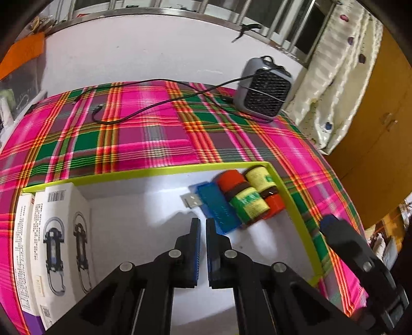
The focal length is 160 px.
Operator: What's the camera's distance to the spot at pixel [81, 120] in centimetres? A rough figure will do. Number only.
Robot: 19
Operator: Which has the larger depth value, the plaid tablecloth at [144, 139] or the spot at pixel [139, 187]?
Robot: plaid tablecloth at [144, 139]
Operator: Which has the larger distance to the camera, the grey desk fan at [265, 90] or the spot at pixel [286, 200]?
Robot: grey desk fan at [265, 90]
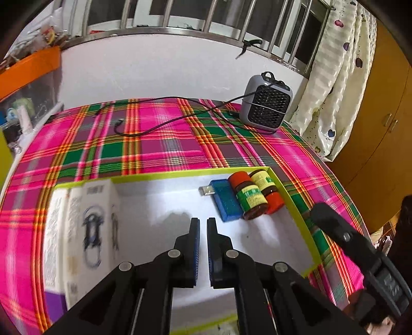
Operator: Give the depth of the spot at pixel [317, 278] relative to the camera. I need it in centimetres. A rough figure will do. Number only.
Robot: 14
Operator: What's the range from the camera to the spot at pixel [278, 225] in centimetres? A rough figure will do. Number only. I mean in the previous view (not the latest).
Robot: 17
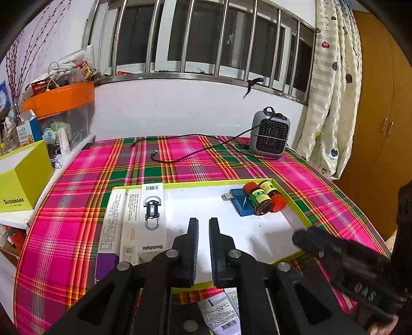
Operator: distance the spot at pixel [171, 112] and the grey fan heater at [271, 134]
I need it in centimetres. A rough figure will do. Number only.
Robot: 40
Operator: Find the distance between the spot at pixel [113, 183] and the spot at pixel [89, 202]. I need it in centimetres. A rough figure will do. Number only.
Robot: 7
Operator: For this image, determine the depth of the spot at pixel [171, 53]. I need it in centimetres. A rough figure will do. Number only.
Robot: 50
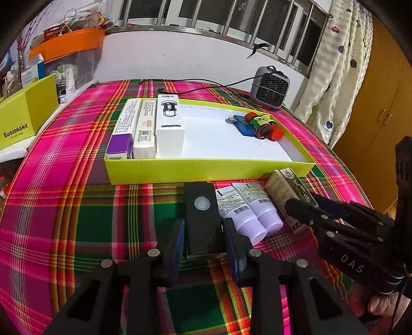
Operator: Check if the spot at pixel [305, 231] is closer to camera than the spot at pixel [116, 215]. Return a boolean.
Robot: false
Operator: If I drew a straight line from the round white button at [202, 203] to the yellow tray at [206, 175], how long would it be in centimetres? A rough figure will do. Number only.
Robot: 5
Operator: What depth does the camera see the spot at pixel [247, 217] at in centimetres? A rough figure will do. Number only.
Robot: 13
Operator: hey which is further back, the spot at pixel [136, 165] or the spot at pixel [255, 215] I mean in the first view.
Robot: spot at pixel [136, 165]
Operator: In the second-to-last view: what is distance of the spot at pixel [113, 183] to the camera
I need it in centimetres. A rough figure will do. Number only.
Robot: 27
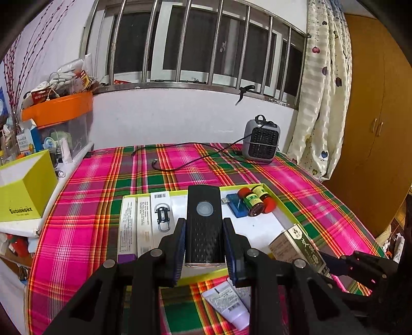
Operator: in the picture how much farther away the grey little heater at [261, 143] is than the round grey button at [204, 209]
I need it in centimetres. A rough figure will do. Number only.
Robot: 34
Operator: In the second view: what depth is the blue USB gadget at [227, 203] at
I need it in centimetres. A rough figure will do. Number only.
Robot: 18
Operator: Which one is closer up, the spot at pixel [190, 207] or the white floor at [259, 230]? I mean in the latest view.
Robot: spot at pixel [190, 207]
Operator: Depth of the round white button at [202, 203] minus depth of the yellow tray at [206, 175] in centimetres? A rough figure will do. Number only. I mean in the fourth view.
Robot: -4
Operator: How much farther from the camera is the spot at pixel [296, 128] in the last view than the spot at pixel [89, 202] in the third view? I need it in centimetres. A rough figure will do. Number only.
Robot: 54
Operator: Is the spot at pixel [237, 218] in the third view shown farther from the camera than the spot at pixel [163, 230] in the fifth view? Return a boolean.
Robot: true
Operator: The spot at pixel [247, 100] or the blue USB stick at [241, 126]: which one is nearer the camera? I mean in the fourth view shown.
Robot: blue USB stick at [241, 126]
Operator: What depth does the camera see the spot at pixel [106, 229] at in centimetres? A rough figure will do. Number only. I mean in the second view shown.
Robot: 10
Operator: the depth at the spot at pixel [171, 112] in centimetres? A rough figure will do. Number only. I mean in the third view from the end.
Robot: 59
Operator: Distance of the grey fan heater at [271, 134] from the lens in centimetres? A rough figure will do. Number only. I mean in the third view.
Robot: 41
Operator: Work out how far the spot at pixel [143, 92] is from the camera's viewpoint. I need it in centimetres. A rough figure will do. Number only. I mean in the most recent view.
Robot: 53
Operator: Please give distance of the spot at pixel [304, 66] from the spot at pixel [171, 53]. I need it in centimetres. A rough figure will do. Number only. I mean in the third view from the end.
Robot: 72
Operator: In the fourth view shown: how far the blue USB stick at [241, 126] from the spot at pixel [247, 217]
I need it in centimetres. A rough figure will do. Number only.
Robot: 18
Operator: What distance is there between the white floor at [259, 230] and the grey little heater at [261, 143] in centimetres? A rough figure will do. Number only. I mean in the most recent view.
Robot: 30
